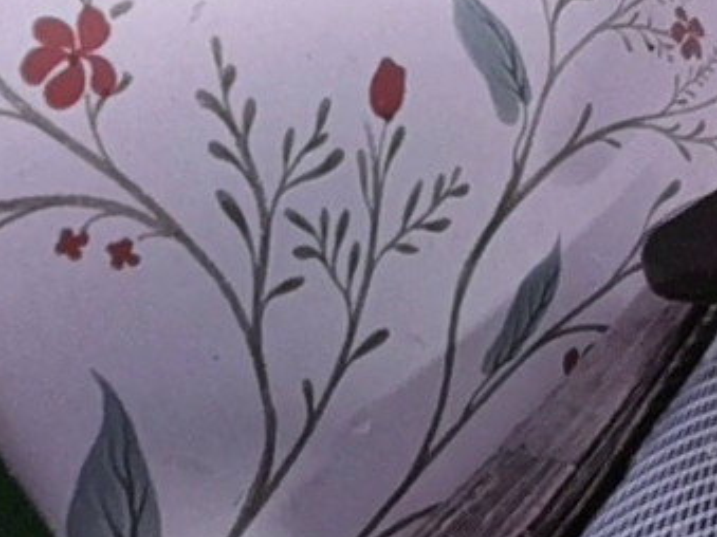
Can you measure the surface at (85,225) to the surface at (187,419)? (Unit: cm) Answer: approx. 2.8 cm
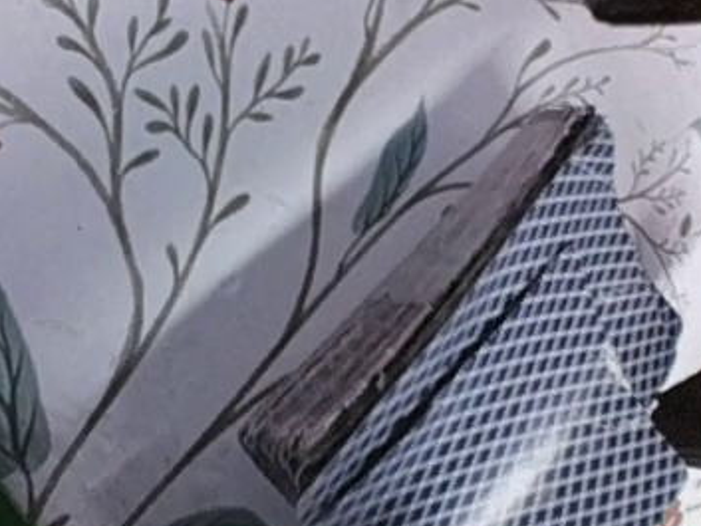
Can you measure the surface at (30,318) to the surface at (165,501)? (Unit: cm) Answer: approx. 3.5 cm
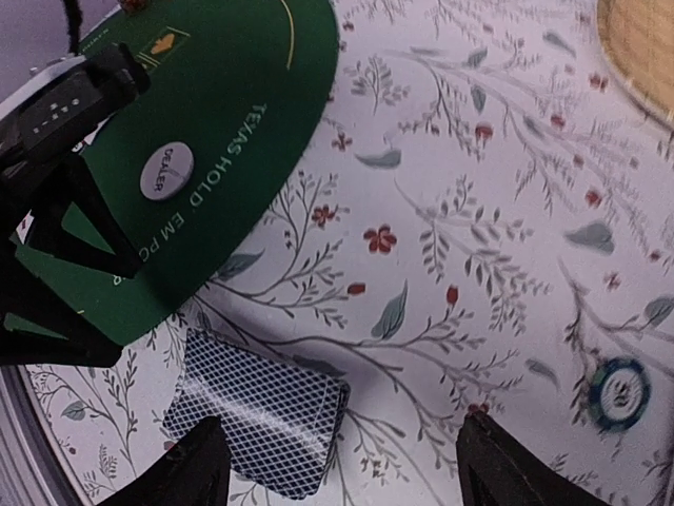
Can you measure the surface at (294,44) to the surface at (374,186)? (Unit: cm) Answer: approx. 14.7 cm
